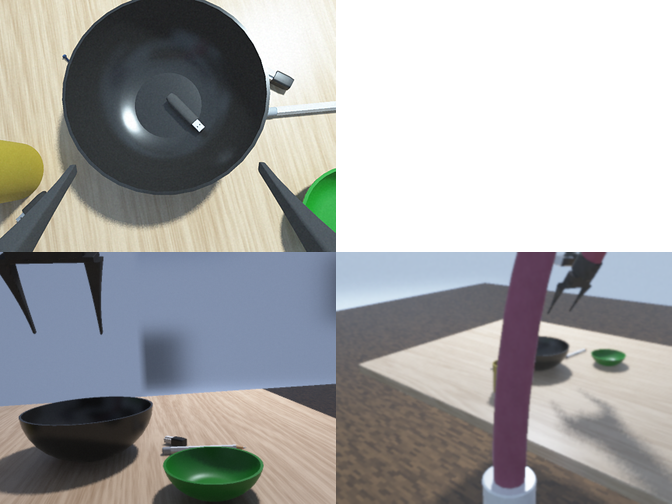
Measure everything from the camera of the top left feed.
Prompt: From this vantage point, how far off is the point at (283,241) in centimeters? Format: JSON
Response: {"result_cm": 28.0}

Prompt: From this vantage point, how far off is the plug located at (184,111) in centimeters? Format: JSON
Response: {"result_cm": 29.0}

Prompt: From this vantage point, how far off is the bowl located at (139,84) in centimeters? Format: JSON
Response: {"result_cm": 31.3}

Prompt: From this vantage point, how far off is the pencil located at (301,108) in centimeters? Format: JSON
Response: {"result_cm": 29.1}

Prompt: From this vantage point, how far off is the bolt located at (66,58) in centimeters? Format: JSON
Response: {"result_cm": 32.5}

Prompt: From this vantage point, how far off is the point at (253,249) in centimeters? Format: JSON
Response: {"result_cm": 28.0}

